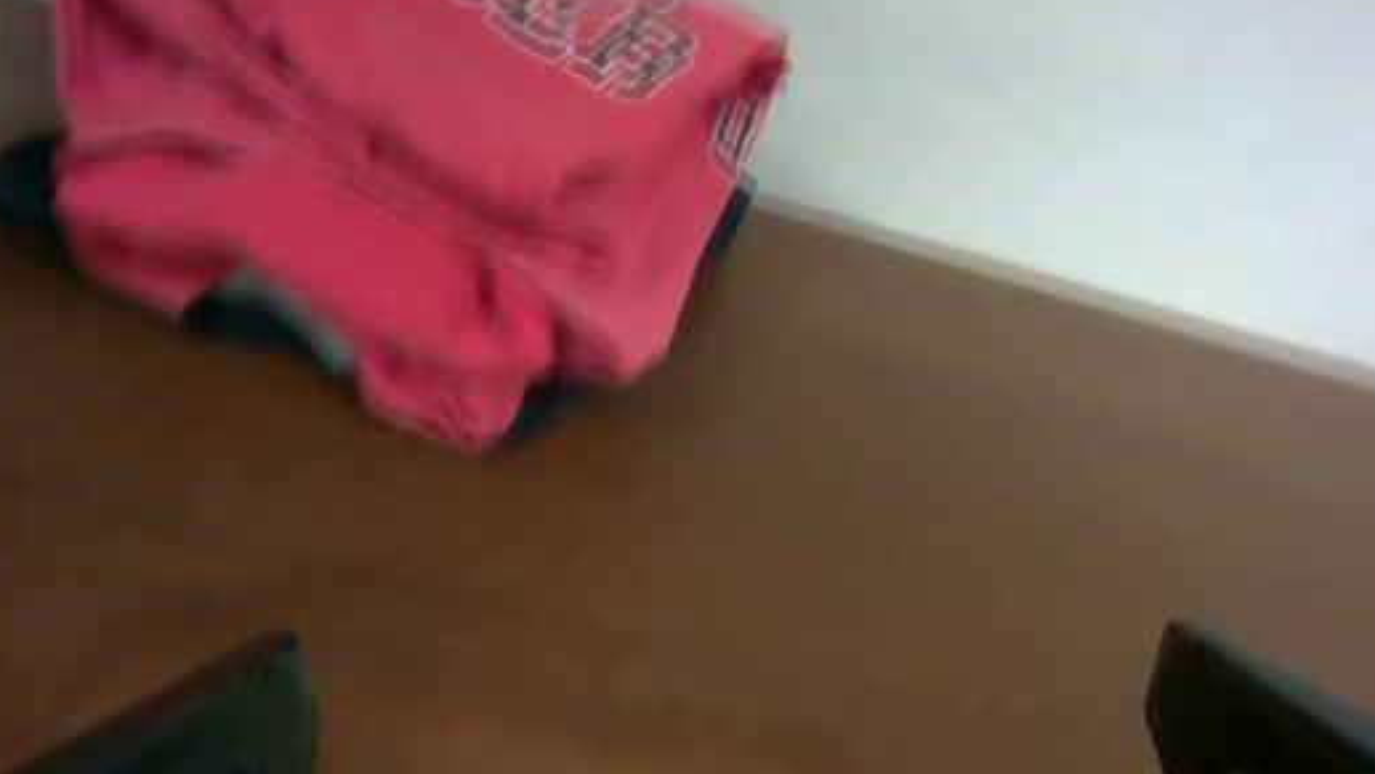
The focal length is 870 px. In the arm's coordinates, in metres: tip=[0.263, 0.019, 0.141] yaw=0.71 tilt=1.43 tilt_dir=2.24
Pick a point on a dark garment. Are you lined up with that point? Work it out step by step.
Dark garment: at (6, 190)
Where the gripper would land if lowered vertically: below the image
Error right in the image ≈ -0.274 m
Error up in the image ≈ 0.270 m
Image right, in the arm's axes = (cos(yaw), sin(yaw)) = (cos(0.71), sin(0.71)) = (0.758, 0.652)
Image up, in the arm's axes = (-sin(yaw), cos(yaw)) = (-0.652, 0.758)
Move = error right · image right + error up · image up = -0.274 · (0.758, 0.652) + 0.270 · (-0.652, 0.758) = (-0.384, 0.026) m
Goal = tip + move = (0.263, 0.019) + (-0.384, 0.026) = (-0.121, 0.045) m
Distance to move = √((-0.384)² + 0.026²) = 0.385 m
Lined up (within 0.02 m)? 0.385 ≥ 0.02, so no
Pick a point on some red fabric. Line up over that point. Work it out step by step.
Red fabric: at (408, 110)
Where the gripper would land if lowered vertically: below the image
Error right in the image ≈ -0.105 m
Error up in the image ≈ 0.232 m
Image right, in the arm's axes = (cos(yaw), sin(yaw)) = (cos(0.71), sin(0.71)) = (0.758, 0.652)
Image up, in the arm's axes = (-sin(yaw), cos(yaw)) = (-0.652, 0.758)
Move = error right · image right + error up · image up = -0.105 · (0.758, 0.652) + 0.232 · (-0.652, 0.758) = (-0.231, 0.107) m
Goal = tip + move = (0.263, 0.019) + (-0.231, 0.107) = (0.032, 0.126) m
Distance to move = √((-0.231)² + 0.107²) = 0.255 m
Lined up before the move (within 0.02 m)? 0.255 ≥ 0.02, so no
